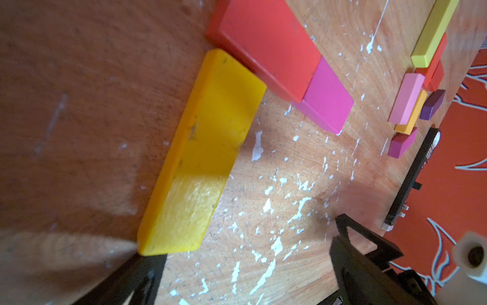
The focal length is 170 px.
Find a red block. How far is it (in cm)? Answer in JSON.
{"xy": [265, 47], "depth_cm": 7.8}
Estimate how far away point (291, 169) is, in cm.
14.2
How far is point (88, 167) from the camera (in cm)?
6.6
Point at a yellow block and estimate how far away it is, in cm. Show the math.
Position in the image: (202, 156)
Endpoints: (164, 253), (239, 63)
Span in the image = sqrt((239 - 164)^2 + (253 - 63)^2) = 204 px
Physical span ≈ 9.0 cm
Distance from the camera = focal length * physical span / span in the image = 170 * 9.0 / 204 = 7.5 cm
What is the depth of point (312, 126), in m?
0.14
